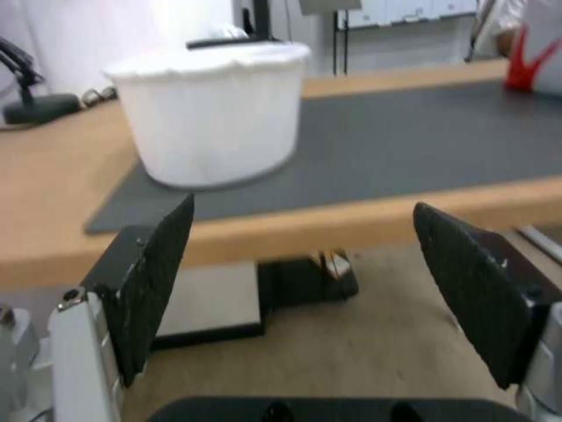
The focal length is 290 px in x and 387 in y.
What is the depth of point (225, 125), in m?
0.271
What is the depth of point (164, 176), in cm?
30.0
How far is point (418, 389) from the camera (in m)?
1.004
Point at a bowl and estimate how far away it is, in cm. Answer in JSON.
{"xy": [211, 112], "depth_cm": 26.2}
